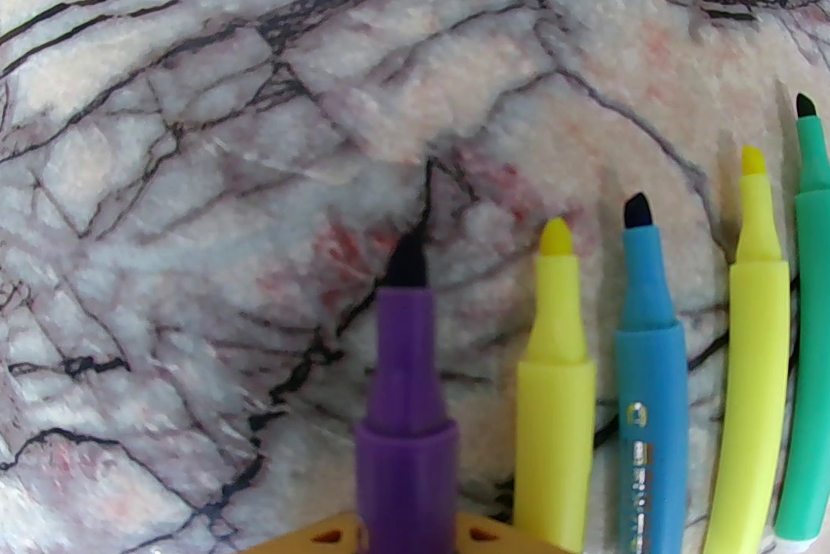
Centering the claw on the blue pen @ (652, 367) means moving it 4.3 cm to the right and 2.4 cm up.
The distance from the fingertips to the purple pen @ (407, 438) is 3.5 cm.
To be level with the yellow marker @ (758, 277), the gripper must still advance 1.8 cm.
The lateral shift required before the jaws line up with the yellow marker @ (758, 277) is 7.2 cm to the right.
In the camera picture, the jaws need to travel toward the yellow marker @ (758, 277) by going up.
